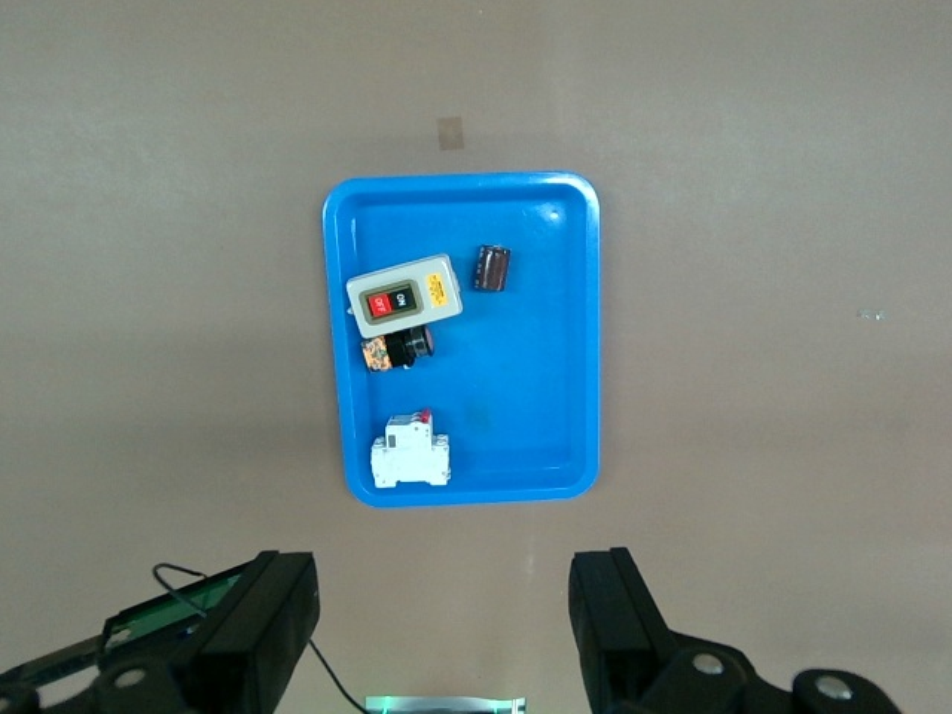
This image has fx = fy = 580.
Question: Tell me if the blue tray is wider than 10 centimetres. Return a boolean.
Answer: True

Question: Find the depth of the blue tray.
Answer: 61.3 centimetres.

